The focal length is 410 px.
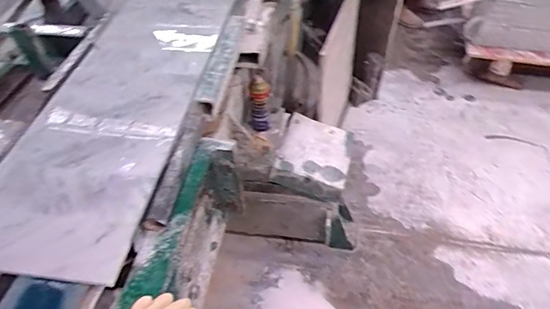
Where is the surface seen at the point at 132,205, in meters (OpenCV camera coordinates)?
(-0.239, 0.086, 0.691)

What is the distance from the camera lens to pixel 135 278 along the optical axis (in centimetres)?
63.7

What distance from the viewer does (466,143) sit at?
5.821 ft

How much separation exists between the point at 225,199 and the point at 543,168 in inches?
54.62

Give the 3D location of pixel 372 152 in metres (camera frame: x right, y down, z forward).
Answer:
(0.410, -0.010, 1.732)

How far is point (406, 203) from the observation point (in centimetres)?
156.1

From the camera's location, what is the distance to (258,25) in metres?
1.181

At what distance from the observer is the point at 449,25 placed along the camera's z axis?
2.160m

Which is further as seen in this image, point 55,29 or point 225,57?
point 55,29

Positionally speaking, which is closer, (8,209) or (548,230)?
(8,209)

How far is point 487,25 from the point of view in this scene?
1.789 m

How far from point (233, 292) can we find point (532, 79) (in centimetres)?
167.8

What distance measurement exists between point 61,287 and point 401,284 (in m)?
1.058

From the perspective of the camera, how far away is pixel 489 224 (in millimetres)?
1483

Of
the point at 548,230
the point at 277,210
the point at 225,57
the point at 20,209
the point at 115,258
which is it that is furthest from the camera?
the point at 548,230

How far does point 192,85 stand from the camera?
93.6cm

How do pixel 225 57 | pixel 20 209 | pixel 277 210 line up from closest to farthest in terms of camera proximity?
1. pixel 20 209
2. pixel 225 57
3. pixel 277 210

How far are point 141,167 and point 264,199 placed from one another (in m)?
0.582

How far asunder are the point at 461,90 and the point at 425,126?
31.9cm

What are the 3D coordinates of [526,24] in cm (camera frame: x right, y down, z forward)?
(107.3, -55.4, 176.4)

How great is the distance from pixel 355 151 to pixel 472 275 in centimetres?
63.3

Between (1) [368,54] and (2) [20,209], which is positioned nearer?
(2) [20,209]

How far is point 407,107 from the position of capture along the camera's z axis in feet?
6.336
